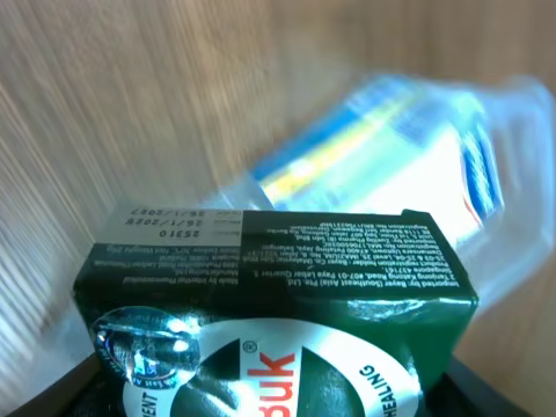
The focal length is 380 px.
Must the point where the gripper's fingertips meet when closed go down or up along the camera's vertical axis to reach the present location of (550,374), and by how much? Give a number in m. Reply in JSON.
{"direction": "down", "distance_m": 0.205}

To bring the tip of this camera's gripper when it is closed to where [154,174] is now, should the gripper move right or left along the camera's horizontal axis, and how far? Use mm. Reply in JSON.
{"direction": "left", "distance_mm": 68}

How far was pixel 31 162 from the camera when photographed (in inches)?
7.29

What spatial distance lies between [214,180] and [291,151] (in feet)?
0.163

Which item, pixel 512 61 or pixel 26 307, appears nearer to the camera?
pixel 26 307

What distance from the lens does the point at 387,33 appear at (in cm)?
22.6

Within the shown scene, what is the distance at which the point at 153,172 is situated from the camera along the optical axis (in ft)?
0.695

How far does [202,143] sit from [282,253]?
0.162 m

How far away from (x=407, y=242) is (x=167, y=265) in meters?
0.043

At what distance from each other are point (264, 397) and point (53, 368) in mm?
250

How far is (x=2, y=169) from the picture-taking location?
0.596 feet

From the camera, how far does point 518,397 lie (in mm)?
621

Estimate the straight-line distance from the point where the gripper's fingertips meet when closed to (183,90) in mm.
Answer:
148

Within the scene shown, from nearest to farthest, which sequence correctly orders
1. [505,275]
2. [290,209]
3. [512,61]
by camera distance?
[290,209]
[512,61]
[505,275]

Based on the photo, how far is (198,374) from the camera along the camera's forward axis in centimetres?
6.3

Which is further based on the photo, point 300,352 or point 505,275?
point 505,275

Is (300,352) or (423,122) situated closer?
(300,352)

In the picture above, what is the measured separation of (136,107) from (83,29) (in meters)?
0.040

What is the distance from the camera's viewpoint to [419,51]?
24.2 cm

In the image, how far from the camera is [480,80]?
27.2cm

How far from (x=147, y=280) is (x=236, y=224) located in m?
0.020

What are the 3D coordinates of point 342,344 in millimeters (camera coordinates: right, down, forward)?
(10, 22, 61)

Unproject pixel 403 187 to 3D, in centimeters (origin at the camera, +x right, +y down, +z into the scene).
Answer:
(6.0, -1.0, 18.1)

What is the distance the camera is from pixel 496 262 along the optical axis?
405 mm

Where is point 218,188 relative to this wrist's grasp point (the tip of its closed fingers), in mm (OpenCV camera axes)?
(-35, -47, 138)

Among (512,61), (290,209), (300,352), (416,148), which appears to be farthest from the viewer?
(512,61)

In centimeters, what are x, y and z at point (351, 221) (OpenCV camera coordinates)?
(1.4, 0.3, 7.4)
